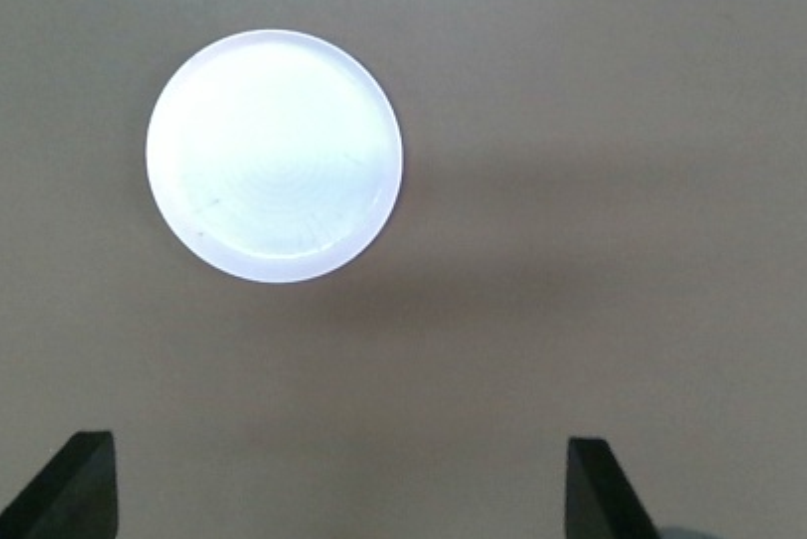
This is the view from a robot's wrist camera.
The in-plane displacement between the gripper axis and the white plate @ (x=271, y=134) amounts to seventy-eight millimetres left and forty-four millimetres up.
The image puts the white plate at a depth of five hundred fifty-nine millimetres.
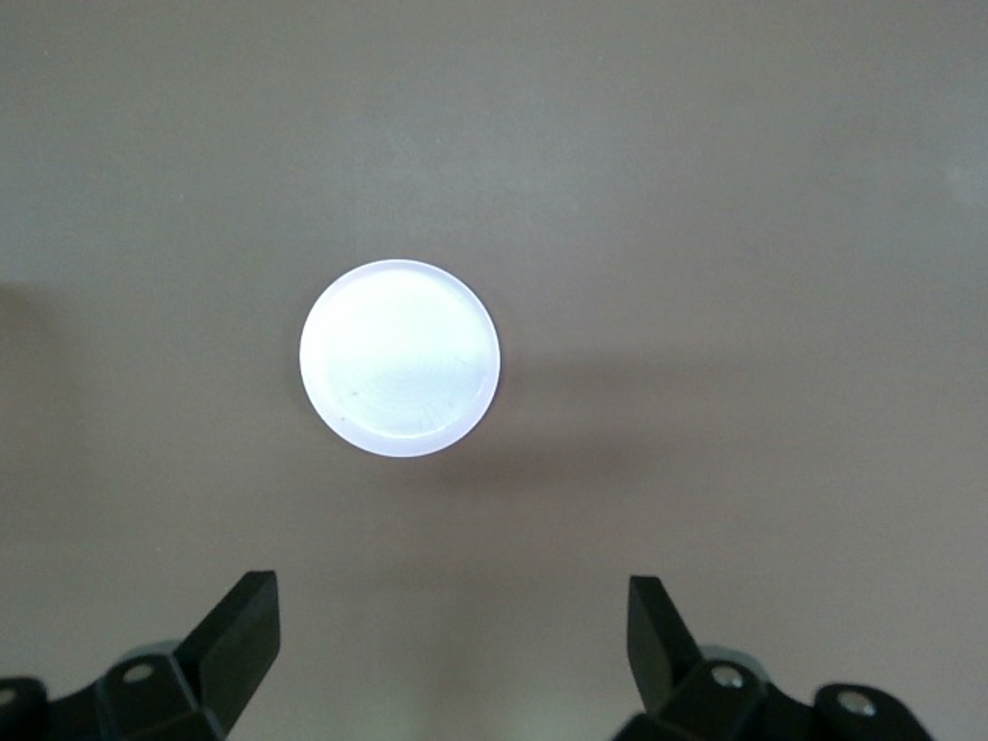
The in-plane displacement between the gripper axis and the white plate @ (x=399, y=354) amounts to seventy-eight millimetres left and thirty-one millimetres up.
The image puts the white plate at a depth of five hundred fifty-eight millimetres.
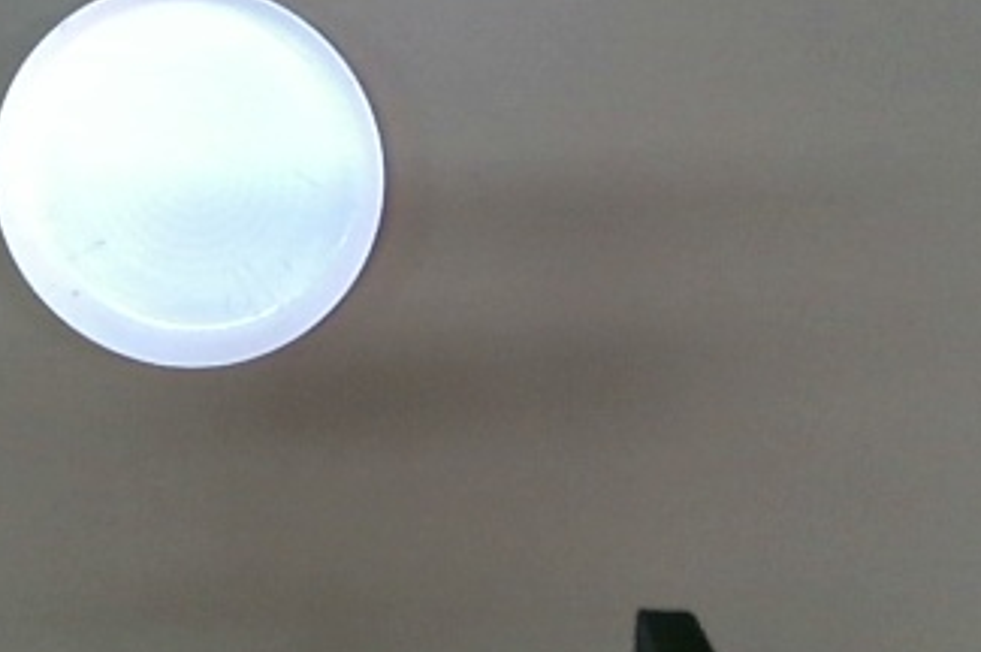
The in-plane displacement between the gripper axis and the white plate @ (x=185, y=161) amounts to seventy-seven millimetres left and thirty-eight millimetres up.
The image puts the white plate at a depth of five hundred fifty-seven millimetres.
